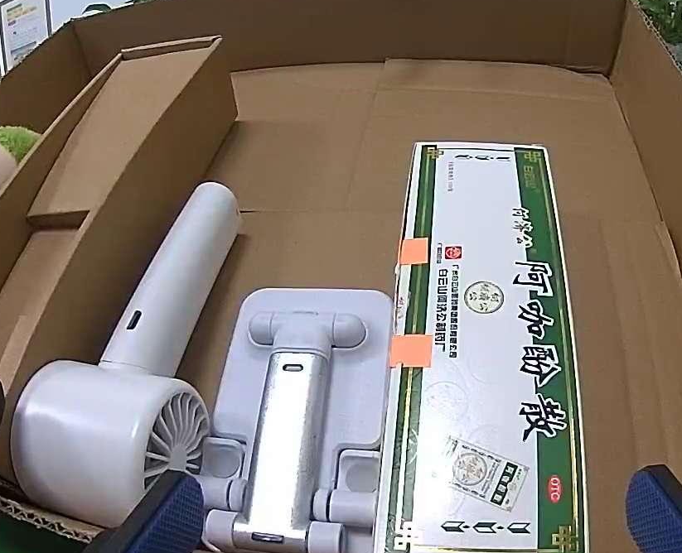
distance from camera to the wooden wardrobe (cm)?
No wooden wardrobe in view.
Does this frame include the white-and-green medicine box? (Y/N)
Y.
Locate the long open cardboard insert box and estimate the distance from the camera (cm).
x=97, y=213, 22.6 cm
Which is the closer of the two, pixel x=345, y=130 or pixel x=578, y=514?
pixel x=578, y=514
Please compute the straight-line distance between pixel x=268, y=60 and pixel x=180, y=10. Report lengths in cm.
9.6
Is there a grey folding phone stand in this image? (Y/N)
Y.
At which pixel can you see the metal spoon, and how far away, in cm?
Can't see any metal spoon.
